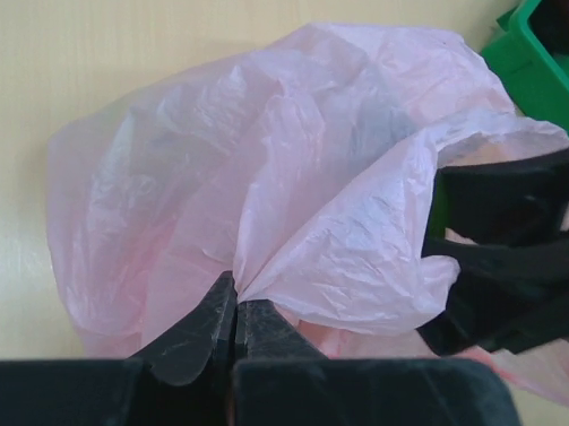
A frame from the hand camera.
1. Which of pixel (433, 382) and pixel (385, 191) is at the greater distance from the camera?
pixel (385, 191)
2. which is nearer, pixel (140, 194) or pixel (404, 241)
pixel (404, 241)
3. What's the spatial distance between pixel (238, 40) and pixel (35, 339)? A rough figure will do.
27 cm
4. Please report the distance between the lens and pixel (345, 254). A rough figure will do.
14 cm
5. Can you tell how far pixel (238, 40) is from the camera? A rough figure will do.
37 cm
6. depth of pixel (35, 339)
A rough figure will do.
26 cm
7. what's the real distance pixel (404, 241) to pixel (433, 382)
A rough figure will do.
12 cm
